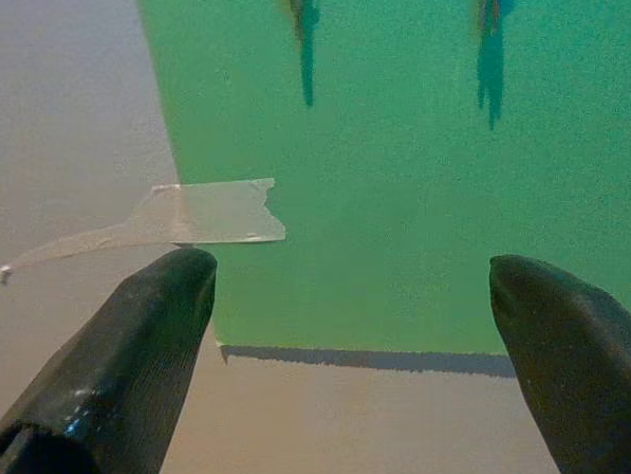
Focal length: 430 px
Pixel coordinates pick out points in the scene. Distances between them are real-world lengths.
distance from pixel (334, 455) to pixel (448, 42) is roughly 37 cm
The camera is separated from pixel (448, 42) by 23 cm.
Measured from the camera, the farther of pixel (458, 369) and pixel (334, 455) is pixel (334, 455).
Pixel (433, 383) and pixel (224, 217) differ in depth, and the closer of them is pixel (224, 217).
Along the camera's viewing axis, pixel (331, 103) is 25 cm out.
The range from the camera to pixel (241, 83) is 25 cm.
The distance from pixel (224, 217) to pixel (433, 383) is 21 cm.
